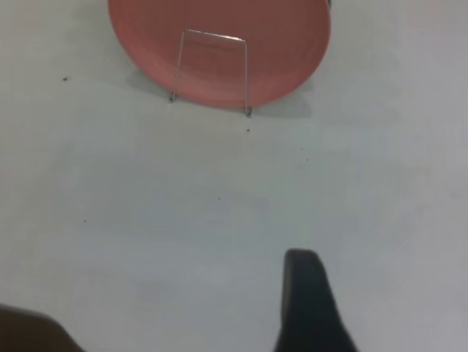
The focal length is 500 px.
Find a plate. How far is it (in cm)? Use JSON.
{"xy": [269, 4], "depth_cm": 45.9}
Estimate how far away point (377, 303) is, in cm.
42.2
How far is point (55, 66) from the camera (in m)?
0.55
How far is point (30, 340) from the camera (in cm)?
40.4
